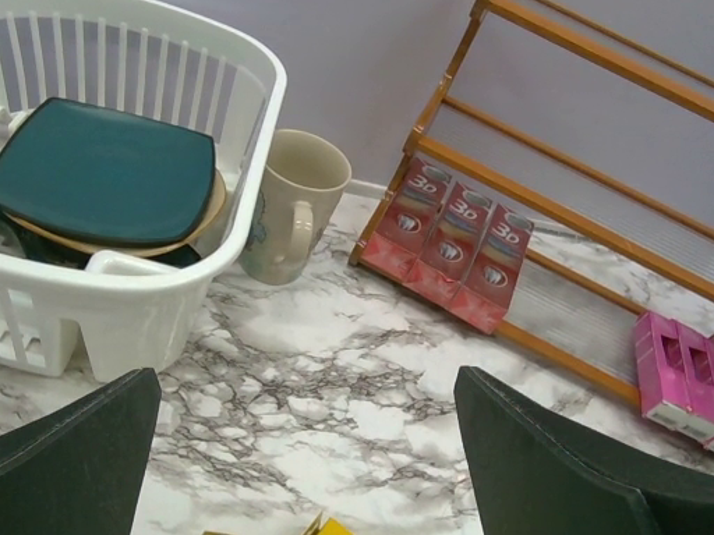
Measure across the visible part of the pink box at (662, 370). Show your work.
Physical span ≈ 5.1 cm
Edge pixels: (637, 374), (684, 368)
Span in pixels = √((684 − 637)² + (374 − 368)²) = 47 px
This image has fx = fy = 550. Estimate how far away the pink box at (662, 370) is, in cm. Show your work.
Distance from the camera = focal length × physical span ÷ span in pixels = 550 × 5.1 ÷ 47 = 59.7 cm
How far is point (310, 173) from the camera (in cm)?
55.4
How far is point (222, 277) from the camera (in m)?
0.575
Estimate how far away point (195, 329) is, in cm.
52.3
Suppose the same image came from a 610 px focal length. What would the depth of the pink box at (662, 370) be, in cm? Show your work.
Distance from the camera = focal length × physical span ÷ span in pixels = 610 × 5.1 ÷ 47 = 66.2 cm
